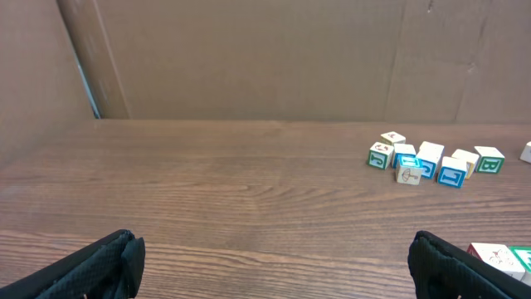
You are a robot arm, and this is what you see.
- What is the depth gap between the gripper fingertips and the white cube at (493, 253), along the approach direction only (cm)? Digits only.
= 10.8
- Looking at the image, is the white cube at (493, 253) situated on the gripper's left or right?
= right
